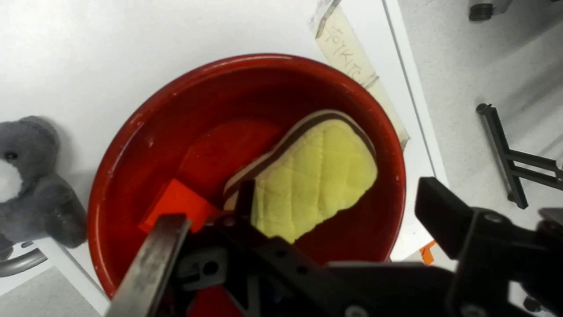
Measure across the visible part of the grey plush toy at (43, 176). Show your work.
True size: about 5.8 cm
Edge pixels: (43, 119), (43, 238)
Size in the image = 238 - 119 = 119 px
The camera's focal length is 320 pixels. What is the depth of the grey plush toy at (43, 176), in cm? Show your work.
Depth = focal length * true size / size in the image = 320 * 5.8 / 119 = 15.6 cm
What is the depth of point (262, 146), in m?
0.20
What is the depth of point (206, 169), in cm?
19.7
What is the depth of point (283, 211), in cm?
16.3
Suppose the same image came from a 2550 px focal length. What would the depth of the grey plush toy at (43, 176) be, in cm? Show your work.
Depth = focal length * true size / size in the image = 2550 * 5.8 / 119 = 124.3 cm
